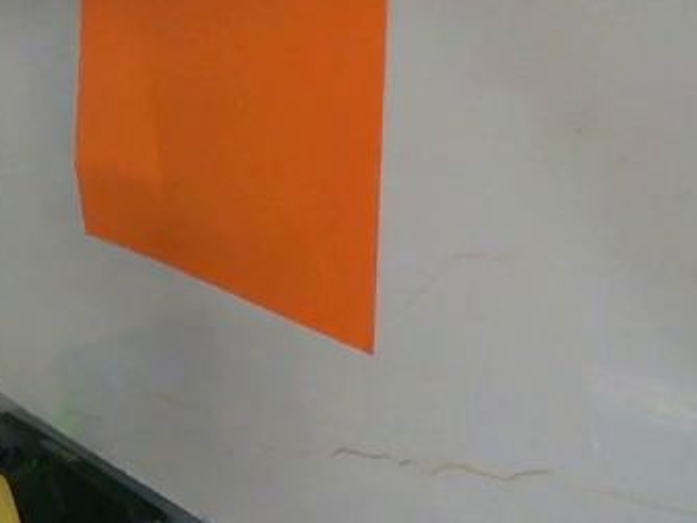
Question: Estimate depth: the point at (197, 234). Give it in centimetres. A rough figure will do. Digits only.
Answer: 35

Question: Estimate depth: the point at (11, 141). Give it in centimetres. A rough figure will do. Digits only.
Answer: 48

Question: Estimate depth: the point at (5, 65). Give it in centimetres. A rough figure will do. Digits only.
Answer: 47

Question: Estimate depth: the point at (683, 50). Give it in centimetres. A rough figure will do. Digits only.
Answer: 17

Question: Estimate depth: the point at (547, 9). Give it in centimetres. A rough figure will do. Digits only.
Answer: 20

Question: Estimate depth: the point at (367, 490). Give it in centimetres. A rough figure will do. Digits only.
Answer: 29

